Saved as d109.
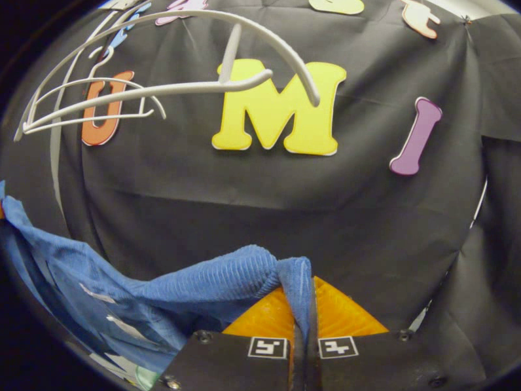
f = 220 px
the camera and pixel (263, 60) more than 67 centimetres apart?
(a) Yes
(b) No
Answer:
(b)
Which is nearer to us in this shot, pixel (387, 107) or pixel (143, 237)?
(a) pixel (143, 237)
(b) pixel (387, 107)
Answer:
(b)
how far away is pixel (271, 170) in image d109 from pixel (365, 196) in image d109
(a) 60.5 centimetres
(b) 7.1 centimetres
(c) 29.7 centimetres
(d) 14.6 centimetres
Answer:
(c)
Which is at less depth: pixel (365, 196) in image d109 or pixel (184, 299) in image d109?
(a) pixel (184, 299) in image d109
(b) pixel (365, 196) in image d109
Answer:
(a)
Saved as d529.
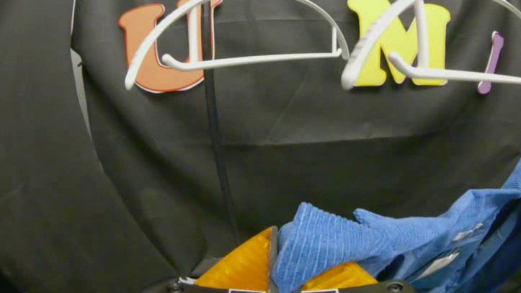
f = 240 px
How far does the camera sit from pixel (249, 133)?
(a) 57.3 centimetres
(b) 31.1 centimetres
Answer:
(a)
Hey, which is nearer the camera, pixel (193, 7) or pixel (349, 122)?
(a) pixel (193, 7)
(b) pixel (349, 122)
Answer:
(a)
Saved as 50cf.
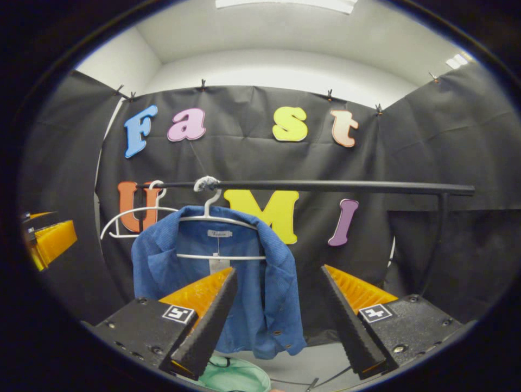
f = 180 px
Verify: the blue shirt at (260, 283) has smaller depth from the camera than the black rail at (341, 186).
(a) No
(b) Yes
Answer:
(a)
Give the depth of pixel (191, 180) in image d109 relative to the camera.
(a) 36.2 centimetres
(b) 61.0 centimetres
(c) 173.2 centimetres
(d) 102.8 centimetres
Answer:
(b)
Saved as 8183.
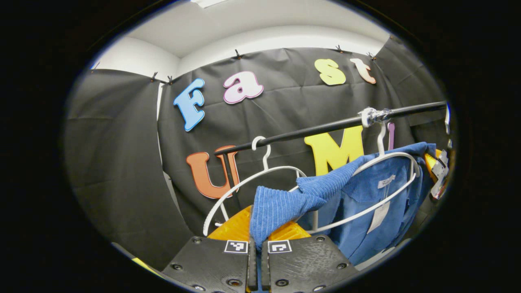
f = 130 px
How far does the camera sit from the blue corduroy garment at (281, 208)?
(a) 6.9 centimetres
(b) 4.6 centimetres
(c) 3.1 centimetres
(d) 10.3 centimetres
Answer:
(d)
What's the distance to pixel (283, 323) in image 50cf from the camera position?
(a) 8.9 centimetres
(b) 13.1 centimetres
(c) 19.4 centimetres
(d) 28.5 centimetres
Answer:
(d)
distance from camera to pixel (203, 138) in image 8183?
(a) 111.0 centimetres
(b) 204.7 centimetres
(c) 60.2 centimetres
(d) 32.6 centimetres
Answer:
(c)
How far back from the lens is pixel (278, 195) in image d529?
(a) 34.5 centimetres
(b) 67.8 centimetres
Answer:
(b)
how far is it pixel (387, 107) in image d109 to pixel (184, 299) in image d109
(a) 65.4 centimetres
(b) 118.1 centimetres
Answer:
(a)
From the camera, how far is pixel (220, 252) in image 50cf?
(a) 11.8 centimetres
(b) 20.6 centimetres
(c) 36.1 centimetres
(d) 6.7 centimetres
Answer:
(c)
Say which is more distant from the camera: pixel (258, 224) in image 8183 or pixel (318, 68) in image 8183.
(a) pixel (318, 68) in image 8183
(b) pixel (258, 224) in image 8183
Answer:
(a)
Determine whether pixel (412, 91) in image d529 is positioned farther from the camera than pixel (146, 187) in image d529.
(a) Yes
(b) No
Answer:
(b)
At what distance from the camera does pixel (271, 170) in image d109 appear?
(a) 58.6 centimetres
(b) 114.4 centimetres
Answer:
(a)
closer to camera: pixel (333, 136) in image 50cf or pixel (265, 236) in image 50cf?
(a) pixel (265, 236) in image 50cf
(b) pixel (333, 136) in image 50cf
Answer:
(a)
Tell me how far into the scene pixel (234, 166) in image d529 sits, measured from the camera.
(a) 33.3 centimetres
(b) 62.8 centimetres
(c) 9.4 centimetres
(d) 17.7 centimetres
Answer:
(b)
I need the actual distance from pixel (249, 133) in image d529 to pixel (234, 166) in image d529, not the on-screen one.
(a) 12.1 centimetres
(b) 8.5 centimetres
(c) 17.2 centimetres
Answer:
(a)
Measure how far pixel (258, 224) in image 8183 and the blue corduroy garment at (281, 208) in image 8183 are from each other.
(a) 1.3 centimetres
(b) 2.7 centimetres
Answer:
(b)
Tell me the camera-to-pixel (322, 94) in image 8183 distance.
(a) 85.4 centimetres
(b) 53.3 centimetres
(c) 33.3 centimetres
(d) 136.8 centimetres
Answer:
(b)
